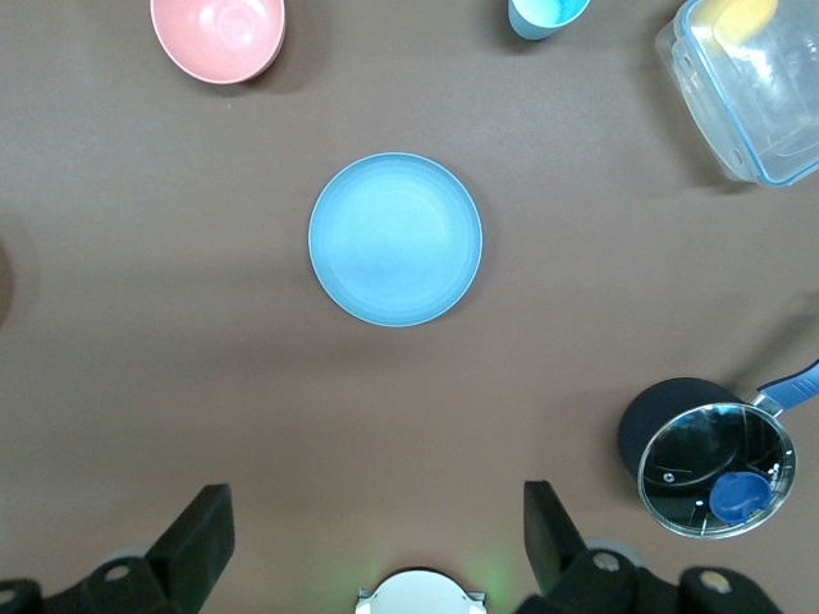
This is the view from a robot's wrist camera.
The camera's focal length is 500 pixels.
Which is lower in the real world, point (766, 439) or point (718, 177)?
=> It's point (718, 177).
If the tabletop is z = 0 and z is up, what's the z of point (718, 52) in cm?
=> Its height is 6.3 cm.
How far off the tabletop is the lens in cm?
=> It's 59.3 cm up.
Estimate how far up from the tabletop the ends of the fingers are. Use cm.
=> The tips are 44.8 cm up.
